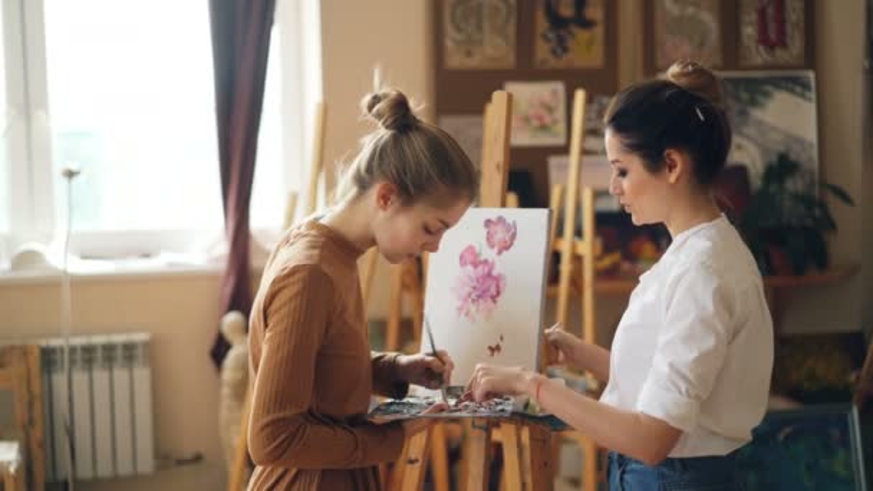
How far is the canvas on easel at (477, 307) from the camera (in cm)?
236.7
